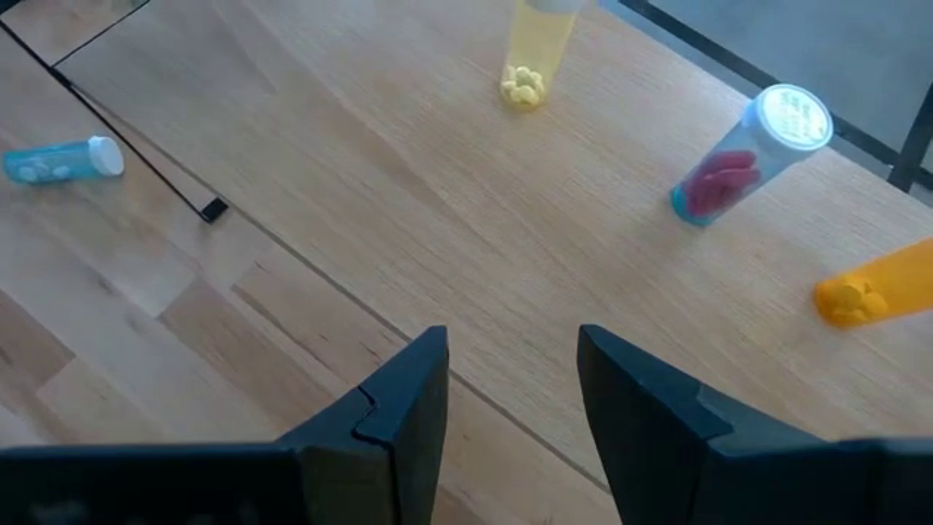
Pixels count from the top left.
Operator: Along the gripper's pointing direction, how far is the fingertip plane from the yellow bottle near (528, 59)?
Robot: around 5 inches
Operator: Is the orange bottle near (882, 285) inside 5 inches of the manipulator's finger tips? Write 1 for yes and 0 for no.
Robot: 0
Operator: Tell me whether the yellow bottle near (528, 59) is left or right of the end effector.
Robot: right
Operator: Identify whether the end effector should move up or down in the wrist image to point at the yellow bottle near (528, 59).
Robot: up
